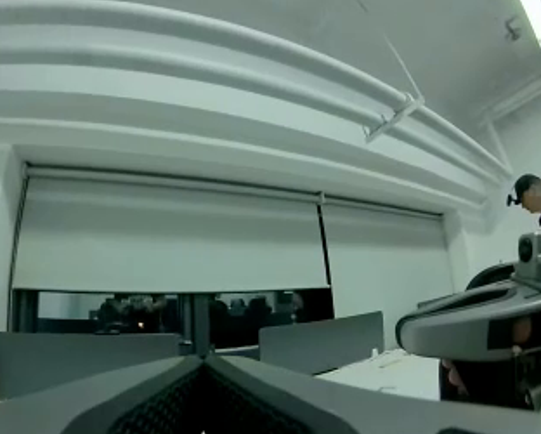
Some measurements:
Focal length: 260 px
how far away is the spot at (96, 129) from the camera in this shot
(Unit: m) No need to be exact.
About 1.00 m.

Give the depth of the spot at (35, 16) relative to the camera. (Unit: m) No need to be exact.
About 0.52 m.

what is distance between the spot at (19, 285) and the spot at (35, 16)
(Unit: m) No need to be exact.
About 1.10 m.

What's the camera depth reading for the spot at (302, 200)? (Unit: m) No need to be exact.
About 1.74 m.

